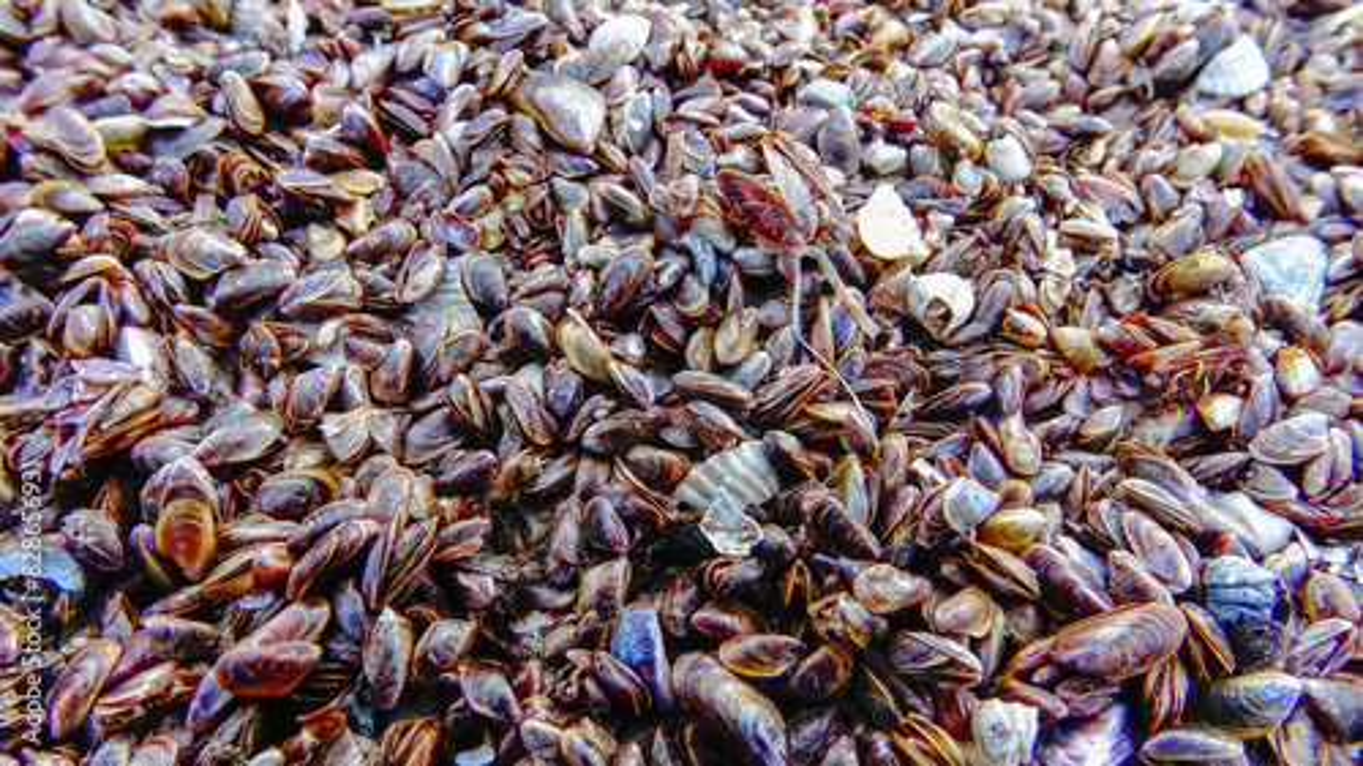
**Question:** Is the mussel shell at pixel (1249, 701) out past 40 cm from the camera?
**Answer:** no

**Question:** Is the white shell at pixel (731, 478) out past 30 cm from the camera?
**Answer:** no

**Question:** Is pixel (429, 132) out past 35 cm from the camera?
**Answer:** no

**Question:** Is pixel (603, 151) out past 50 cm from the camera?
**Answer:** no

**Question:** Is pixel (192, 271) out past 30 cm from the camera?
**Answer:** no

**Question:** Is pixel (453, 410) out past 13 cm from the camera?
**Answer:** yes

